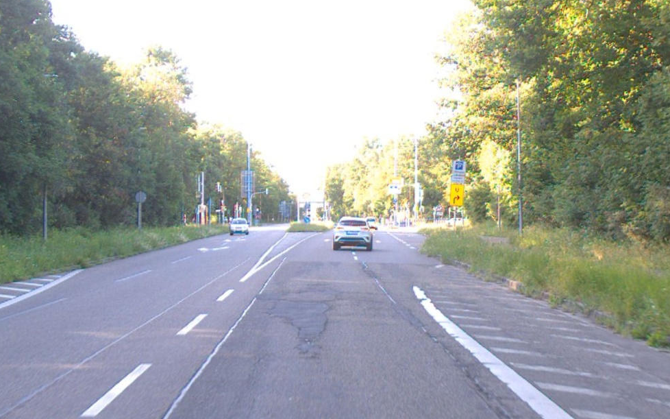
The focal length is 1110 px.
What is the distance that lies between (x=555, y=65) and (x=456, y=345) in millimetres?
27624

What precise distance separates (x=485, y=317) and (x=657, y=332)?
3.84m

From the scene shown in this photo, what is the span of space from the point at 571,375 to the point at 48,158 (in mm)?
46154

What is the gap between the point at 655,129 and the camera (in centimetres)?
3328

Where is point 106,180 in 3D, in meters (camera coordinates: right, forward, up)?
(-15.55, 75.90, 1.85)

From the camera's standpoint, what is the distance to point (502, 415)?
910cm

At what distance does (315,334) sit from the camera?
15.0 metres

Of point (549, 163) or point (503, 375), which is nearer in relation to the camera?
point (503, 375)

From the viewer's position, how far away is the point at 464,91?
67.7 metres

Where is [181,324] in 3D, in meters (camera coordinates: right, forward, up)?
(-2.26, 16.44, -1.61)

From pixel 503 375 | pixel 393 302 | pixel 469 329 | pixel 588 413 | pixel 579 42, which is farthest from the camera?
pixel 579 42

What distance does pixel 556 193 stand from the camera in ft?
160

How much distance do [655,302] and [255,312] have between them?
6.97 m

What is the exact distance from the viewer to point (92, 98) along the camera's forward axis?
79.4m

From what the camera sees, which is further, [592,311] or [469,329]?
[592,311]

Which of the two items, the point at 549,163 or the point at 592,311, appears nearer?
the point at 592,311

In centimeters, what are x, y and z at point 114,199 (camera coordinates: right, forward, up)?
(-1534, 7748, 68)

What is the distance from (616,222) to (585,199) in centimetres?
407

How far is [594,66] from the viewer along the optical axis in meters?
35.4

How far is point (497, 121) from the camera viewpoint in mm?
64388

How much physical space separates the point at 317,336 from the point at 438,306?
5579mm

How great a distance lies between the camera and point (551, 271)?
2315 centimetres

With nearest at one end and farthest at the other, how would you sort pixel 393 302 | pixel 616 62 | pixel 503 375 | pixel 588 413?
pixel 588 413 → pixel 503 375 → pixel 393 302 → pixel 616 62
